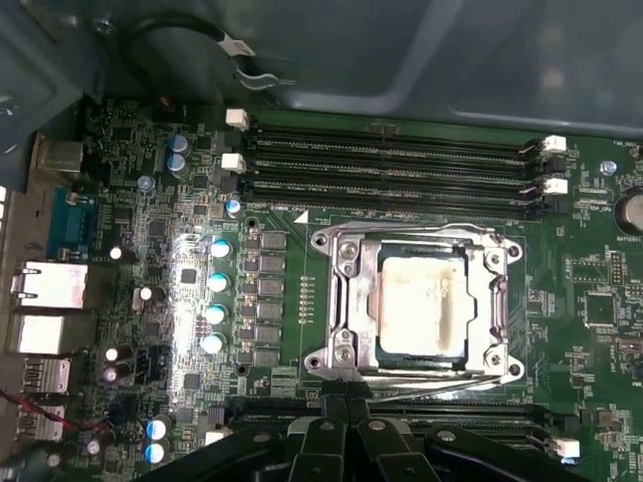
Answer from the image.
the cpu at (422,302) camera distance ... 181 mm
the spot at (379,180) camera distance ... 192 mm
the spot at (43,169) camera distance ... 158 mm
